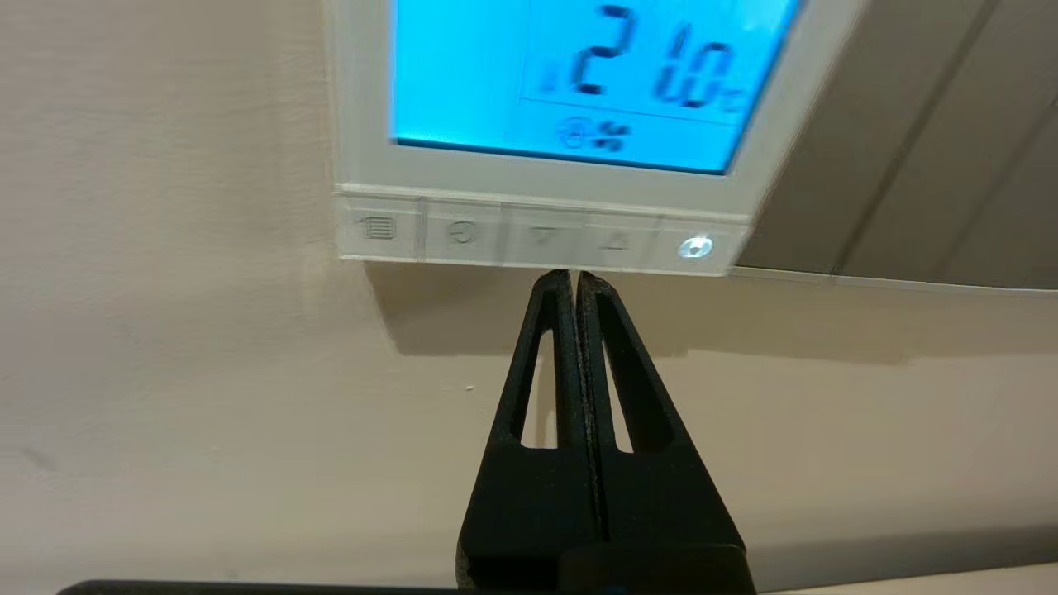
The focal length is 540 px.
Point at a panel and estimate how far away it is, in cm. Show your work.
Pixel: (570, 177)
Edge pixels: (338, 138), (795, 138)
Size in the image = 795 − 338 = 457 px
Real size ≈ 8.9 cm
Distance = focal length × real size / size in the image = 540 × 8.9 / 457 = 10.5 cm
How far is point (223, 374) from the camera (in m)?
0.144
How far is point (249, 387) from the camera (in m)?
0.149
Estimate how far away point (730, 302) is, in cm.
15.7
